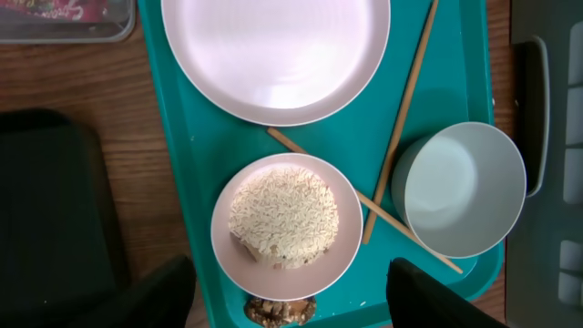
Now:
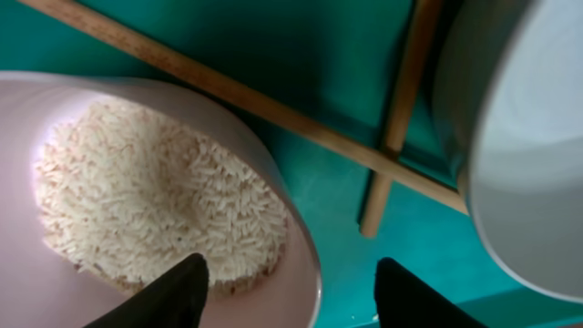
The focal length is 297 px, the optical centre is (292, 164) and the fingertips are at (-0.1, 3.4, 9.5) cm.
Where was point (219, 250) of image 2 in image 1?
[311, 234]
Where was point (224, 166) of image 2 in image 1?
[319, 198]
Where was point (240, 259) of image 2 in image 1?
[318, 240]
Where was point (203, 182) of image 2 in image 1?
[311, 203]
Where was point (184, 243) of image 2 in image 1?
[298, 228]
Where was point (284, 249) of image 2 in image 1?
[335, 238]
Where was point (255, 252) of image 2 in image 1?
[323, 238]
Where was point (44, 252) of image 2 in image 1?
[226, 229]
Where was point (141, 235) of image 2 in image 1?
[278, 224]
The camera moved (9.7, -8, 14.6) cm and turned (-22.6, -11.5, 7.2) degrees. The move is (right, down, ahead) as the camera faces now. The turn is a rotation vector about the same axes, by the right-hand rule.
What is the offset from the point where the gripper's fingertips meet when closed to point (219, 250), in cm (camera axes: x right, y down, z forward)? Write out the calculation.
Same point in image 1: (311, 234)
Lens distortion: small
With the camera's turn undone = (311, 234) rotated by (22.6, 11.5, -7.2) degrees = (374, 109)
Shift in x = 374 - 219 = 155 px
Pixels from centre = 374 - 292 = 82 px
Depth = (focal length · move right - pixels from centre · move ahead) / shift = (297 · 9.7 - 82 · 14.6) / 155 = (2880.9 - 1197.2) / 155 = 1683.7 / 155 = 10.9 cm
Right of the camera = (x - centre x) · depth / focal length = (219 - 292) · 10.9 / 297 = -2.7 cm
Down from the camera = (y - centre y) · depth / focal length = (250 - 164) · 10.9 / 297 = 3.2 cm
Offset = (right, down, depth) - fingertips = (-2.7, 3.2, 10.9) - (-0.1, 3.4, 9.5) = (-2.6, -0.2, 1.4) cm
Between the fingers? maybe
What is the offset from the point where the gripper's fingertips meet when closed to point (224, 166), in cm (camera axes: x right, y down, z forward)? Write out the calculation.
Same point in image 1: (319, 198)
Lens distortion: small
With the camera's turn undone = (319, 198) rotated by (22.6, 11.5, -7.2) degrees = (381, 69)
Shift in x = 381 - 224 = 157 px
Pixels from centre = 381 - 292 = 89 px
Depth = (focal length · move right - pixels from centre · move ahead) / shift = (297 · 9.7 - 89 · 14.6) / 157 = (2880.9 - 1299.4) / 157 = 1581.5 / 157 = 10.1 cm
Right of the camera = (x - centre x) · depth / focal length = (224 - 292) · 10.1 / 297 = -2.3 cm
Down from the camera = (y - centre y) · depth / focal length = (166 - 164) · 10.1 / 297 = 0.1 cm
Offset = (right, down, depth) - fingertips = (-2.3, 0.1, 10.1) - (-0.1, 3.4, 9.5) = (-2.2, -3.3, 0.6) cm
Between the fingers? no
